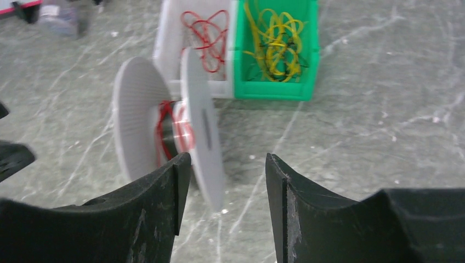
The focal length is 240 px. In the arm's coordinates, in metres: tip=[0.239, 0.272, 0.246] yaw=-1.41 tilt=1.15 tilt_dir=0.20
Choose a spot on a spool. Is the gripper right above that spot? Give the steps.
Spool: at (134, 128)
Going straight down, the gripper lands at: (247, 182)
Offset right in the picture ≈ -0.109 m
Offset up in the picture ≈ 0.047 m
Picture right, in the arm's axes = (cos(yaw), sin(yaw)) = (cos(-1.41), sin(-1.41)) = (0.160, -0.987)
Picture up, in the arm's axes = (-sin(yaw), cos(yaw)) = (0.987, 0.160)
Move = offset right · picture right + offset up · picture up = -0.109 · (0.160, -0.987) + 0.047 · (0.987, 0.160) = (0.029, 0.115) m
Target = tip + move = (0.239, 0.272) + (0.029, 0.115) = (0.268, 0.387) m
Distance to move = √(0.029² + 0.115²) = 0.119 m
Lined up (within 0.02 m)? 0.119 ≥ 0.02, so no
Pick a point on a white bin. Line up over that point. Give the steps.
White bin: at (171, 36)
Going straight down, the gripper lands at: (247, 182)
Offset right in the picture ≈ -0.119 m
Offset up in the picture ≈ 0.232 m
Picture right, in the arm's axes = (cos(yaw), sin(yaw)) = (cos(-1.41), sin(-1.41)) = (0.160, -0.987)
Picture up, in the arm's axes = (-sin(yaw), cos(yaw)) = (0.987, 0.160)
Move = offset right · picture right + offset up · picture up = -0.119 · (0.160, -0.987) + 0.232 · (0.987, 0.160) = (0.210, 0.155) m
Target = tip + move = (0.239, 0.272) + (0.210, 0.155) = (0.449, 0.427) m
Distance to move = √(0.210² + 0.155²) = 0.261 m
Lined up before the move (within 0.02 m)? 0.261 ≥ 0.02, so no
